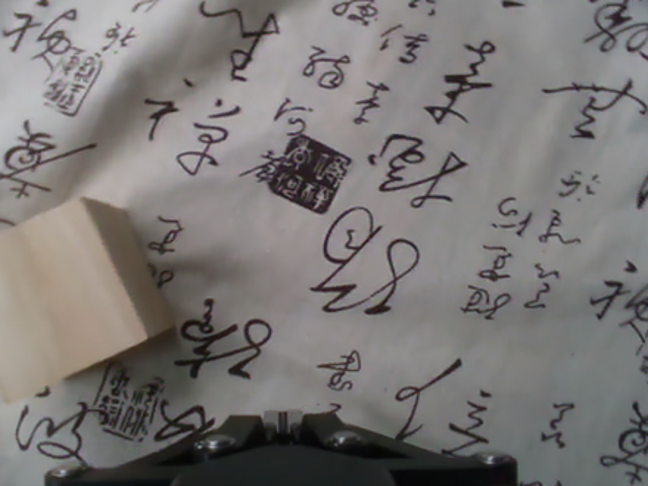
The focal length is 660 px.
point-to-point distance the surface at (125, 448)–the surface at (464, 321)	16.4 cm
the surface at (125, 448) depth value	29.8 cm
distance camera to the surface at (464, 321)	30.7 cm
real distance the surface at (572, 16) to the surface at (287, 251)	16.9 cm
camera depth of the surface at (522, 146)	31.3 cm
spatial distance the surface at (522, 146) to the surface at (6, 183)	23.7 cm
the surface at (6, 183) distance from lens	29.8 cm
